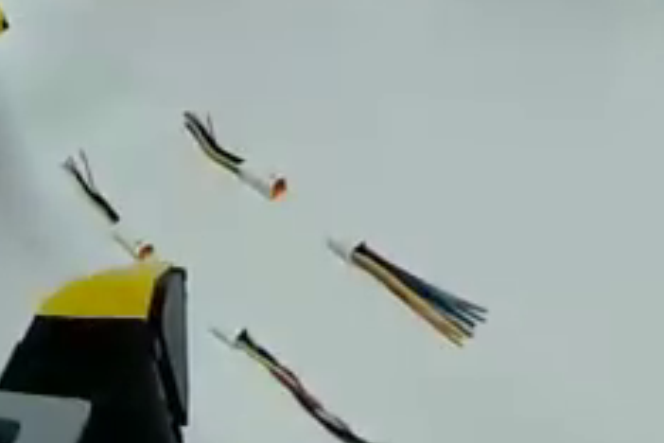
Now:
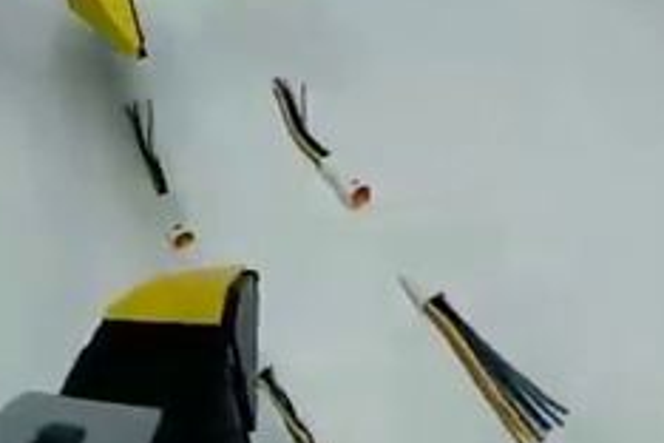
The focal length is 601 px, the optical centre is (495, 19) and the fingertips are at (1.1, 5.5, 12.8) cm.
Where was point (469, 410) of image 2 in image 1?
[406, 324]
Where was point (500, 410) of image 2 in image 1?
[431, 319]
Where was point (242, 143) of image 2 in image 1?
[167, 167]
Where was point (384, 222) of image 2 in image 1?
[302, 202]
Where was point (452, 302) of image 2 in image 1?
[372, 248]
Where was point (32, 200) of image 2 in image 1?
[4, 251]
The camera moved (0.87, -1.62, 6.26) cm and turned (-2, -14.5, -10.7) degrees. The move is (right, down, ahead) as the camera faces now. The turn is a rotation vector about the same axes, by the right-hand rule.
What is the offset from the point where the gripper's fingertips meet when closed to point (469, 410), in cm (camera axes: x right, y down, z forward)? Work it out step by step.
Same point in image 1: (406, 324)
Lens distortion: too large to triangulate
Estimated depth ≈ 17.1 cm
Right of the camera ≈ -0.9 cm
Down from the camera ≈ 13.1 cm
Offset = (right, down, depth) - fingertips = (-0.9, 13.1, 17.1) - (1.1, 5.5, 12.8) = (-2.0, 7.6, 4.3) cm
Is that point where the fingertips would close? no
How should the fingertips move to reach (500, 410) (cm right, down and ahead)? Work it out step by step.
Same point in image 1: (431, 319)
Lens distortion: too large to triangulate
Estimated depth ≈ 17.2 cm
Right of the camera ≈ 0.2 cm
Down from the camera ≈ 13.2 cm
Offset = (right, down, depth) - fingertips = (0.2, 13.2, 17.2) - (1.1, 5.5, 12.8) = (-0.9, 7.7, 4.4) cm
Is that point where the fingertips would close? no
